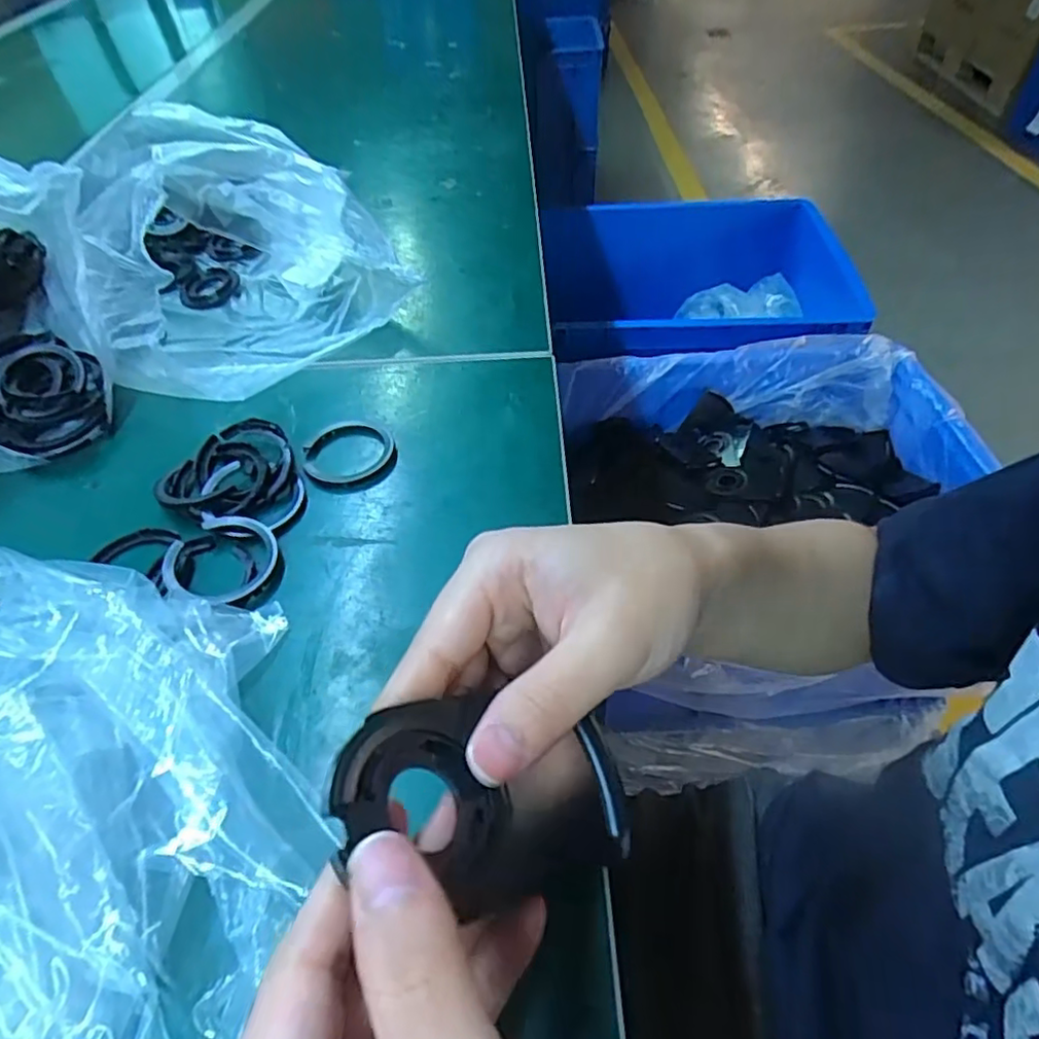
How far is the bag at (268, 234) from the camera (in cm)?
42.6
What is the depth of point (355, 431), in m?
0.348
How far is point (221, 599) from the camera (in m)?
0.294
